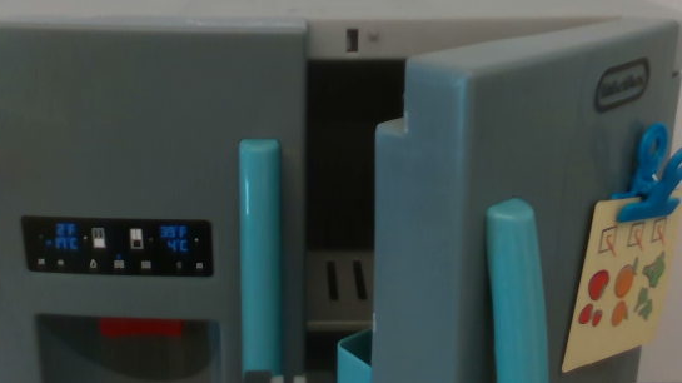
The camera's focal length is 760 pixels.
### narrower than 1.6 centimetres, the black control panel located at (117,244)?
no

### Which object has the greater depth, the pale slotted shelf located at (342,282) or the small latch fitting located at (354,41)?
the pale slotted shelf

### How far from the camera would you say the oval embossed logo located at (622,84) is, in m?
about 0.314 metres

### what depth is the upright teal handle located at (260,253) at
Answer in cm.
about 33.4 centimetres

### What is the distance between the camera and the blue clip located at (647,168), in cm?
about 33.1 centimetres

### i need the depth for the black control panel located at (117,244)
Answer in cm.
about 34.4 centimetres

